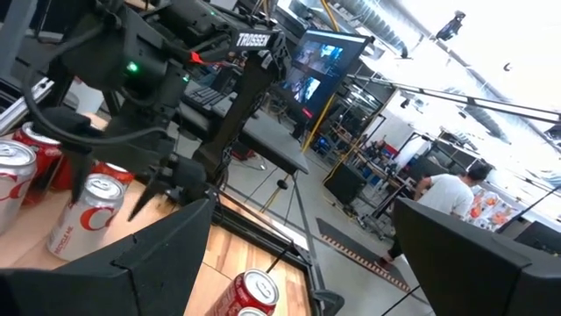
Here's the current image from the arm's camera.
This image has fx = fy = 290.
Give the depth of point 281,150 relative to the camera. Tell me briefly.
The camera sees point 281,150 at a depth of 115.8 centimetres.
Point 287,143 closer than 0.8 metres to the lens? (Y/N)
N
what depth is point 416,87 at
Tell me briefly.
Along the camera's viewing axis, point 416,87 is 473.5 centimetres out.
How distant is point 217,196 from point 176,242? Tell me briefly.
Between point 176,242 and point 217,196, the distance is 68.7 centimetres.
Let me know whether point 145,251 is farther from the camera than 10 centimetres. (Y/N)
N
